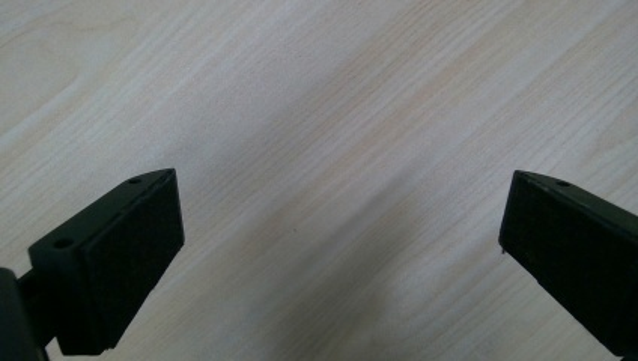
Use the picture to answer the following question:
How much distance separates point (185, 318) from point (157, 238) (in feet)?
0.21

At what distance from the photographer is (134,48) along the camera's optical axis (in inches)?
5.25

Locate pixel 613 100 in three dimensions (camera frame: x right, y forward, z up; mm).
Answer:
(122, 134, 34)

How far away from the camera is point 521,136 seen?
13.3 centimetres

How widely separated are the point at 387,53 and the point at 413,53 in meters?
0.01

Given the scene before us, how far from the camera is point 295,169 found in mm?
131

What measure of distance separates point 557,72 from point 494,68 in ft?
0.09

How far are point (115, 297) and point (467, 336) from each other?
123mm

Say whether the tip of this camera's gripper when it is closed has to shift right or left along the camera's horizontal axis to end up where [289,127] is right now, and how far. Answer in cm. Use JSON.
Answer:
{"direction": "left", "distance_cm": 2.2}

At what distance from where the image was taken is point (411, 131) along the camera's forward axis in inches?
5.23

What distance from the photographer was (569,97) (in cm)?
13.4

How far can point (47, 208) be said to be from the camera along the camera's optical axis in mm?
129

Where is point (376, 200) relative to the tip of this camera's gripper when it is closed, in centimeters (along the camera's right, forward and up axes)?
(1.3, 1.9, -0.6)

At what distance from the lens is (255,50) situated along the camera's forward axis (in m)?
0.13

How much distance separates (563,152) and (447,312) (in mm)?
81

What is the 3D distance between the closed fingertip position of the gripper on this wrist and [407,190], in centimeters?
3.2

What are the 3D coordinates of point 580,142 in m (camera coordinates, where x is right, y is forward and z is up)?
(0.107, 0.133, 0.016)

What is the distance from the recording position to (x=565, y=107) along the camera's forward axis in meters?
0.13

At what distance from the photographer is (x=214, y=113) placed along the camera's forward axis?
5.20 inches

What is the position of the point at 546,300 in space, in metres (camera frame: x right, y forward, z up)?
(0.091, 0.129, -0.047)

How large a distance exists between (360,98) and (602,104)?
0.10 meters

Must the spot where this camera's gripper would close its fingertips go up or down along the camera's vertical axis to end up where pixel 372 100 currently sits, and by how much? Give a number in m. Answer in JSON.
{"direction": "up", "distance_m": 0.035}
